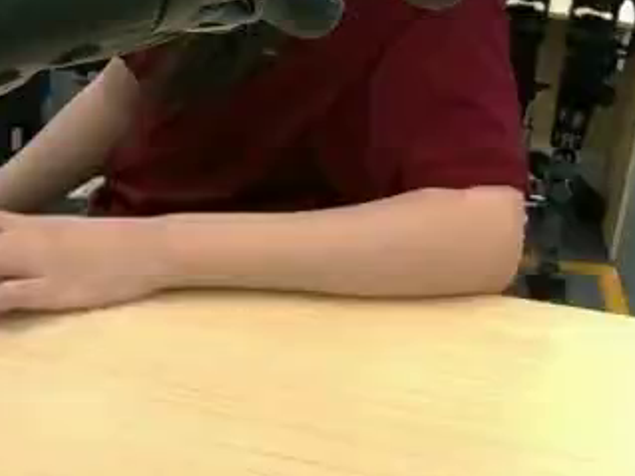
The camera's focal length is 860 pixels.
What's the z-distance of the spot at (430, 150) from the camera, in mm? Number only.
596
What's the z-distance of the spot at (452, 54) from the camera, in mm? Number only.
617
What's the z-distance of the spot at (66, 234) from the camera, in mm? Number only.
520
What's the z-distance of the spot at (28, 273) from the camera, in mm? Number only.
508
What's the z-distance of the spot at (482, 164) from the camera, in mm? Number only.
589
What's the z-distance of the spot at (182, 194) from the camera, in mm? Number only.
719
